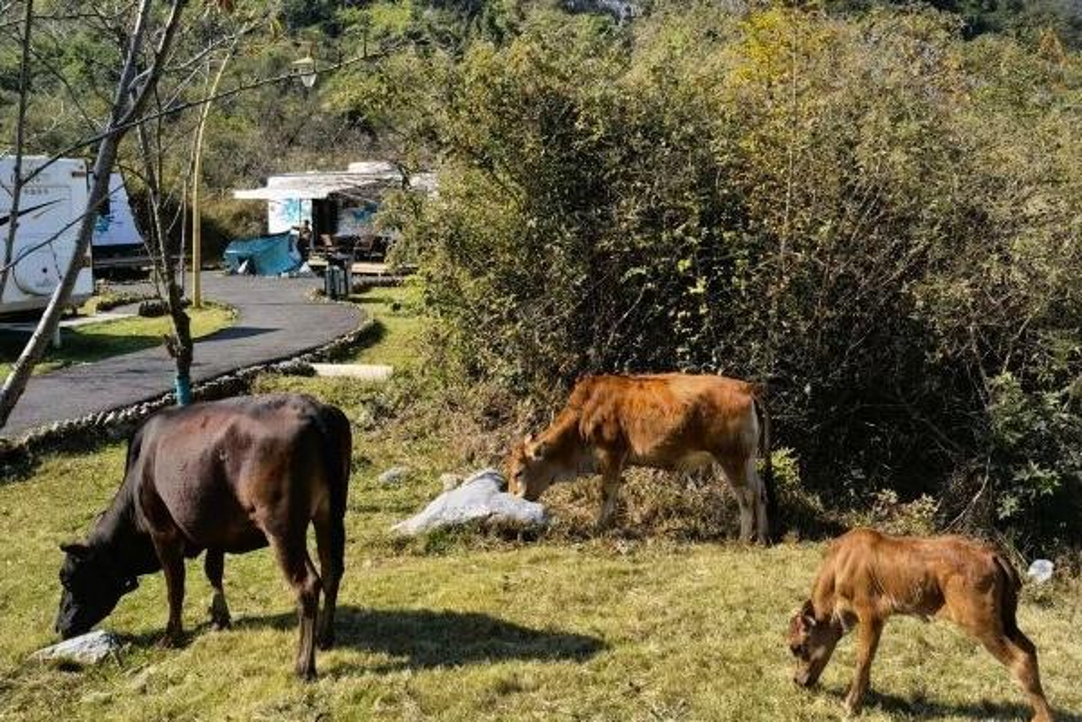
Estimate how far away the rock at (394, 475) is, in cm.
1148.8
